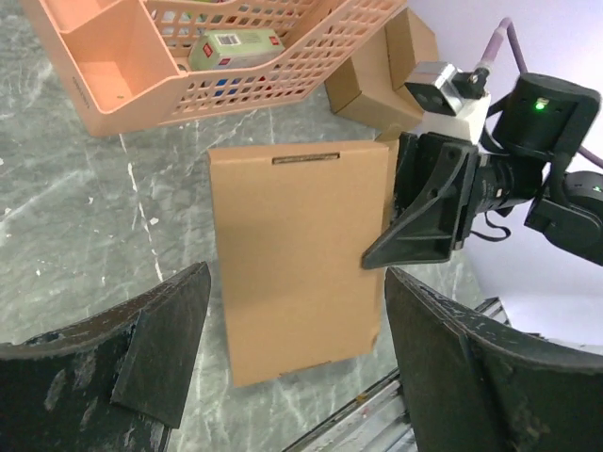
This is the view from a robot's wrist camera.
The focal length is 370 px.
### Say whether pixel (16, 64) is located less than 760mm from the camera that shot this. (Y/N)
Y.

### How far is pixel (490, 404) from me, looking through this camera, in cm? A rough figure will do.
About 7cm.

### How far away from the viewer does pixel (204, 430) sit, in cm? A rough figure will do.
Close to 33cm.

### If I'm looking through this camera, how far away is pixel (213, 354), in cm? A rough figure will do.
Approximately 35cm.

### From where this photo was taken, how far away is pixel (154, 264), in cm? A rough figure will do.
Around 35cm.

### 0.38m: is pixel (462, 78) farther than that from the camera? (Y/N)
N.

